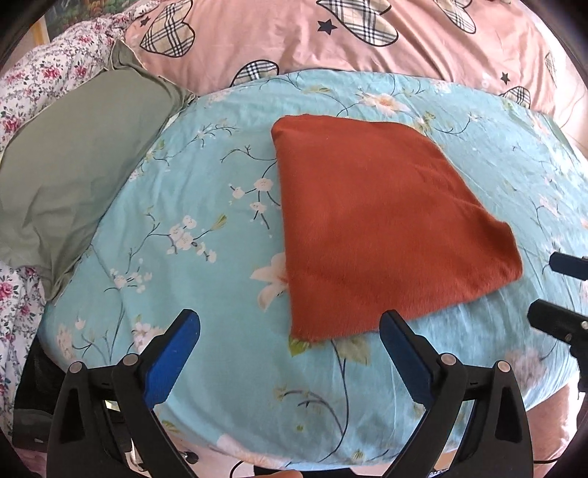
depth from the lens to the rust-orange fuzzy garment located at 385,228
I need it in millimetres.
approximately 191 mm
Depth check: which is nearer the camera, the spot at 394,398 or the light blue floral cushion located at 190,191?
the spot at 394,398
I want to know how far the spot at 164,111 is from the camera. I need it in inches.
approximately 17.1 in
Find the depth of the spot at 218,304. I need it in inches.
approximately 8.2 in
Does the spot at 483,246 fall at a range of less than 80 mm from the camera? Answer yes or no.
no
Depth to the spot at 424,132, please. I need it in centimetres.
approximately 32.9 cm
